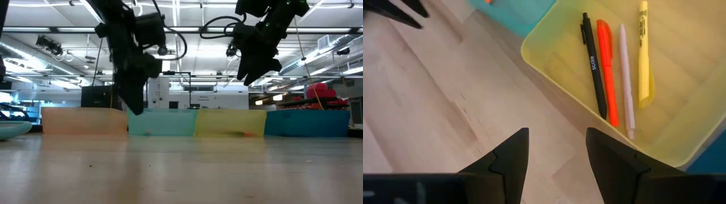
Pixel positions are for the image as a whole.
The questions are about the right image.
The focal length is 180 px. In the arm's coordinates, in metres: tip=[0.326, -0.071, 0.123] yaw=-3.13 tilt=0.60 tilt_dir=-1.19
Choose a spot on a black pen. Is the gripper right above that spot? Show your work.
Black pen: at (595, 65)
Where the gripper would land: (577, 136)
Offset right in the picture: about 0.026 m
Offset up in the picture: about 0.090 m
Picture right, in the arm's axes = (cos(yaw), sin(yaw)) = (cos(-3.13), sin(-3.13)) = (-1.000, -0.012)
Picture up, in the arm's axes = (-sin(yaw), cos(yaw)) = (0.012, -1.000)
Move = offset right * picture right + offset up * picture up = 0.026 * (-1.000, -0.012) + 0.090 * (0.012, -1.000) = (-0.025, -0.090) m
Target = tip + move = (0.326, -0.071) + (-0.025, -0.090) = (0.301, -0.161) m
Distance to move = sqrt((-0.025)^2 + (-0.090)^2) = 0.093 m
Lined up (within 0.02 m)? 0.093 >= 0.02, so no
